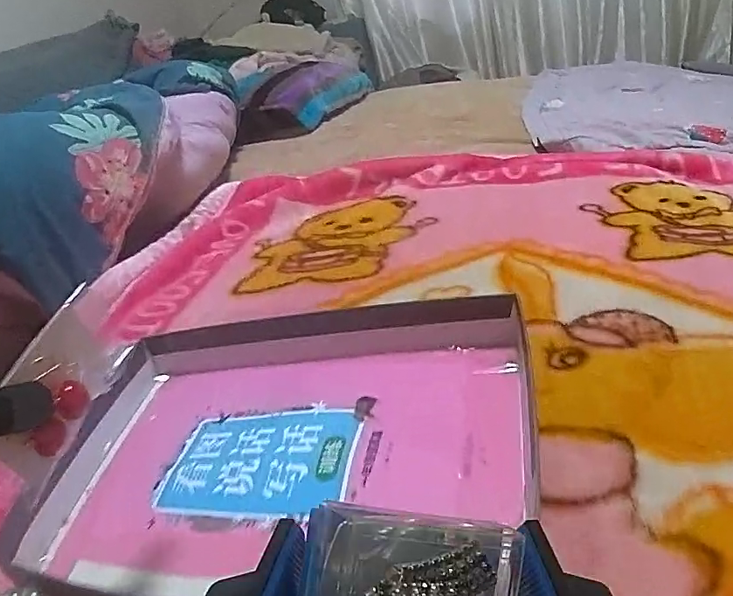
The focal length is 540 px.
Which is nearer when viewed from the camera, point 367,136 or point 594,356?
point 594,356

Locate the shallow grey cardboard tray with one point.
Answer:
(523, 387)

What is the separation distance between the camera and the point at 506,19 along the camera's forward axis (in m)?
2.303

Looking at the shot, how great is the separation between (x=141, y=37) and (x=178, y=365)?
198.4 centimetres

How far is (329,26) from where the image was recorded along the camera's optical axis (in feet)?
7.947

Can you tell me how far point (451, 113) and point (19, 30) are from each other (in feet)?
5.371

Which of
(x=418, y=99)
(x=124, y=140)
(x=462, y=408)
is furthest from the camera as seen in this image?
(x=418, y=99)

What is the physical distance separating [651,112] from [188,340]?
0.878 metres

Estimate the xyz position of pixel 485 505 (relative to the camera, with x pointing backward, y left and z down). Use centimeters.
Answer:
(-23.7, -5.6, 9.8)

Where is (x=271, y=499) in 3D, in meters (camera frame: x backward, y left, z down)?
(-0.273, 0.053, 0.107)

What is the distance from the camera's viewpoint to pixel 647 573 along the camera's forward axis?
18.5 centimetres

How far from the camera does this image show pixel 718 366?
0.284m

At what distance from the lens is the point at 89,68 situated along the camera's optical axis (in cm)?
165.0

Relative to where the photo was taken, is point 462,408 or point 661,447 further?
point 462,408

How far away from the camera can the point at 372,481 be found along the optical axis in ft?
0.882

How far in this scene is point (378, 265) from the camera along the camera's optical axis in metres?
0.501

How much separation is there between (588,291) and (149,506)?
13.67 inches

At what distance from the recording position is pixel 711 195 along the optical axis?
511 mm
